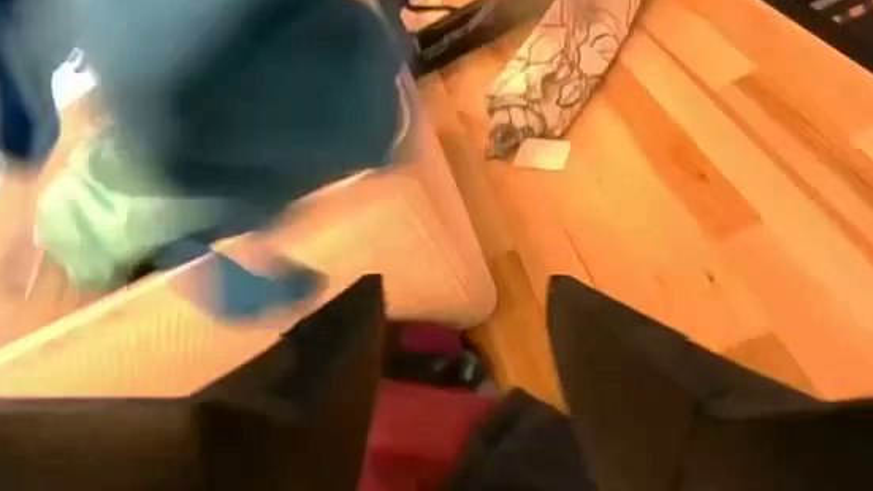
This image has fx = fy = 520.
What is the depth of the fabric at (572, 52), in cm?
53.3
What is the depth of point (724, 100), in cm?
44.9
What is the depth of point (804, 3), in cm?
47.2
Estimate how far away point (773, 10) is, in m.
0.48
